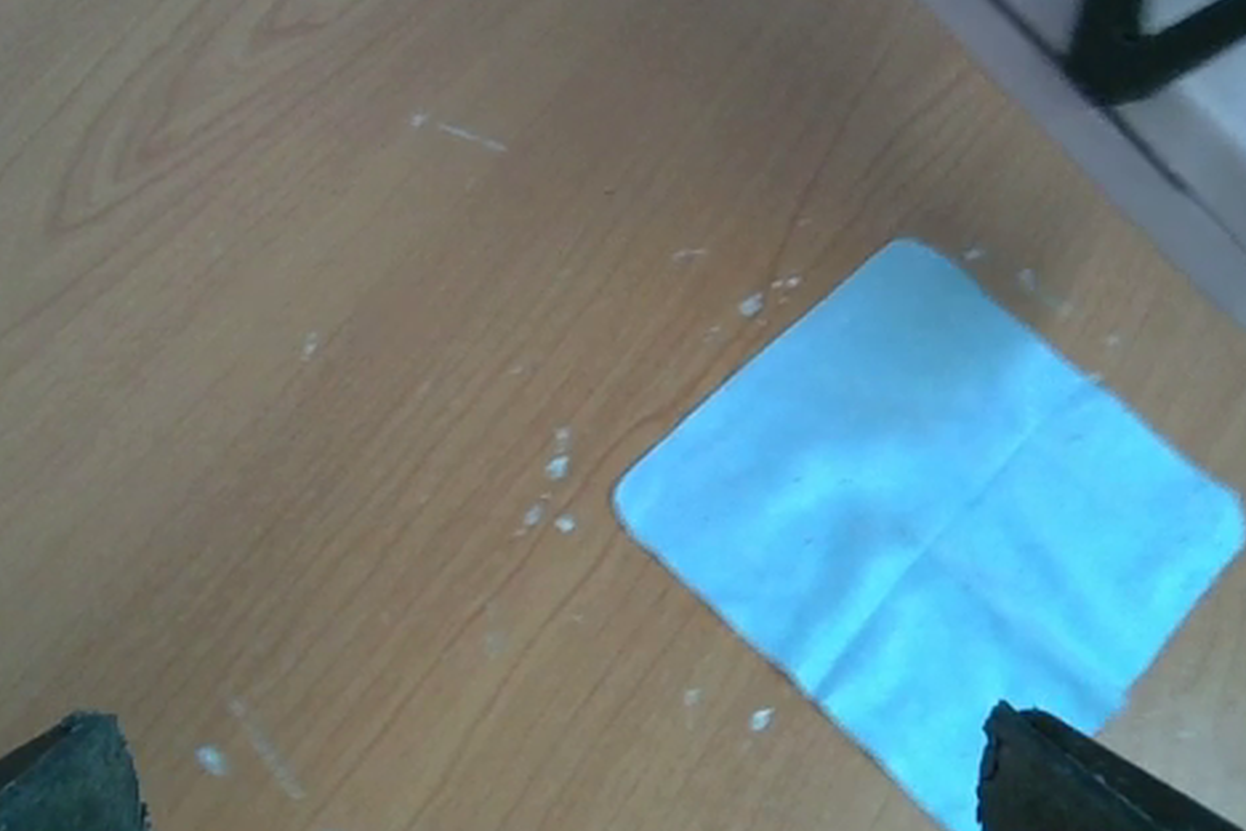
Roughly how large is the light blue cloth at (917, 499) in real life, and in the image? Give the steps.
True span: about 13.3 cm
Edge pixels: (762, 354), (1125, 694)
Span in the image = sqrt((1125 - 762)^2 + (694 - 354)^2) = 497 px
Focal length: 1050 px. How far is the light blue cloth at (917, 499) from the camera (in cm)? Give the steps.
Distance = focal length * true span / span in the image = 1050 * 13.3 / 497 = 28.1 cm
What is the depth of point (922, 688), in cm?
26.9
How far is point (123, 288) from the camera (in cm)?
30.5
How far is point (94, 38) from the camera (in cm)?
34.7
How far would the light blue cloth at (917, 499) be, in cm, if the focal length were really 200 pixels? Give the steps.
Distance = focal length * true span / span in the image = 200 * 13.3 / 497 = 5.4 cm
